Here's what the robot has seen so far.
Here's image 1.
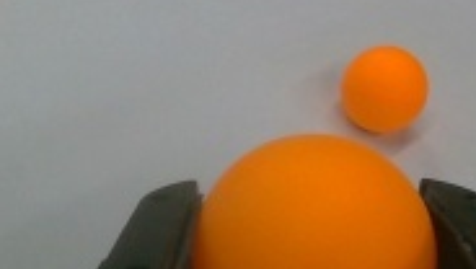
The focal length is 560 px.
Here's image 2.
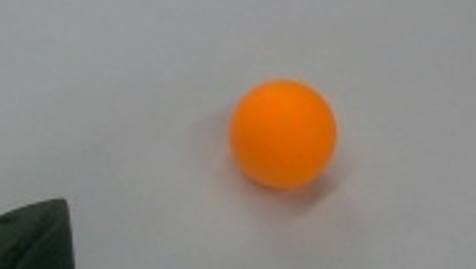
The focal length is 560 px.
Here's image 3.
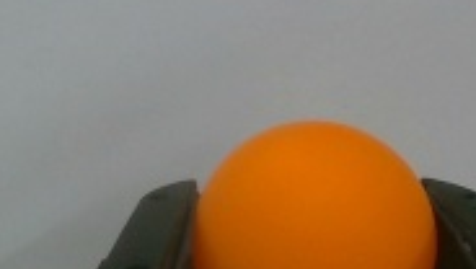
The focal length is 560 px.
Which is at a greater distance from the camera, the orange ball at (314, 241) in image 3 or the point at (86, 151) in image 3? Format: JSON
{"result": "point at (86, 151) in image 3"}
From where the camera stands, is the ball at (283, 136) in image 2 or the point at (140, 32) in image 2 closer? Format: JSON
{"result": "ball at (283, 136) in image 2"}
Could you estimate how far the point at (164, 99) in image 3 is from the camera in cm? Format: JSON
{"result_cm": 19.4}
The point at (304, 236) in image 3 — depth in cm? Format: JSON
{"result_cm": 7.0}
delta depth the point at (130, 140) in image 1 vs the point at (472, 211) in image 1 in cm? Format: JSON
{"result_cm": 16.4}
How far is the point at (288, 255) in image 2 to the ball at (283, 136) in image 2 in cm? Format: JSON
{"result_cm": 4.3}
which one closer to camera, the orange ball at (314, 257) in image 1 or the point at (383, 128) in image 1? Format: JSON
{"result": "orange ball at (314, 257) in image 1"}
